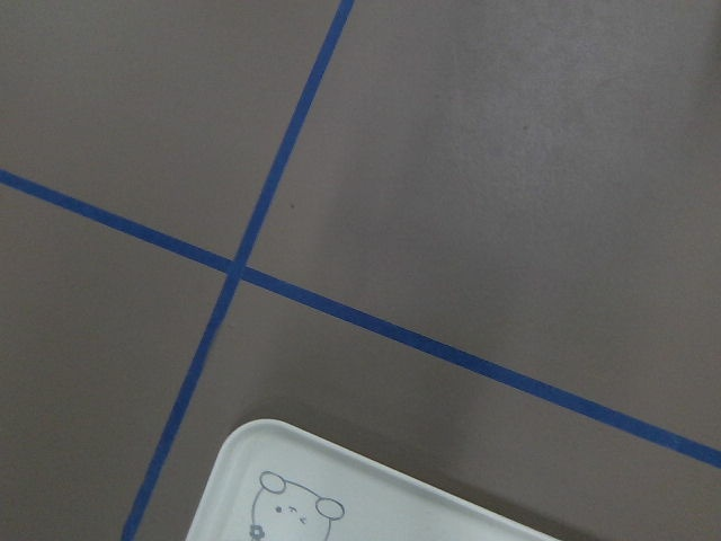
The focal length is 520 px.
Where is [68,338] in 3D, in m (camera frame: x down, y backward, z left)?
(0.051, -0.381, 0.215)

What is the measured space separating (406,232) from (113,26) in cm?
28.7

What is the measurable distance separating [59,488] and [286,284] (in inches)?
8.53

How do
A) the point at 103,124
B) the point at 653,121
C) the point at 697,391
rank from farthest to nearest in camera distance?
the point at 103,124
the point at 653,121
the point at 697,391

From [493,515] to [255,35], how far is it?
38.1cm

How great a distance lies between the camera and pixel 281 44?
0.395 meters

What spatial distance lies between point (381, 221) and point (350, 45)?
0.449ft

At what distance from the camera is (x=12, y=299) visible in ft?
1.278

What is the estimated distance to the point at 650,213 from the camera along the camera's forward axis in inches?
13.82

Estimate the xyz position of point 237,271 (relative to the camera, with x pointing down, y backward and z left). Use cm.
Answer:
(0.2, -37.5, 8.9)

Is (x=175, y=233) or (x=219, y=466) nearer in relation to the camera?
(x=219, y=466)

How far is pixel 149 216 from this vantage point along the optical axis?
1.270 feet

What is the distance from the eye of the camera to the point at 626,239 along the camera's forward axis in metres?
0.350

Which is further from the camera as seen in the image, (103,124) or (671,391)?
(103,124)

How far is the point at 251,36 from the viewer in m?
0.398

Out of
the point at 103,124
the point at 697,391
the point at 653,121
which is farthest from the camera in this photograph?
the point at 103,124

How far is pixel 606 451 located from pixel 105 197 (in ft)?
1.297

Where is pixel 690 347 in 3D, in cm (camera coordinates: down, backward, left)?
(5.1, -33.7, -21.4)

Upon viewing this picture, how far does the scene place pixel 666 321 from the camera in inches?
13.40

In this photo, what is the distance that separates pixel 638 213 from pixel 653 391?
0.118 metres

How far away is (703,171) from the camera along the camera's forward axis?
13.83 inches

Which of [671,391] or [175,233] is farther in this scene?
[175,233]

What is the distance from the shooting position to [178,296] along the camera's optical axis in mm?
377
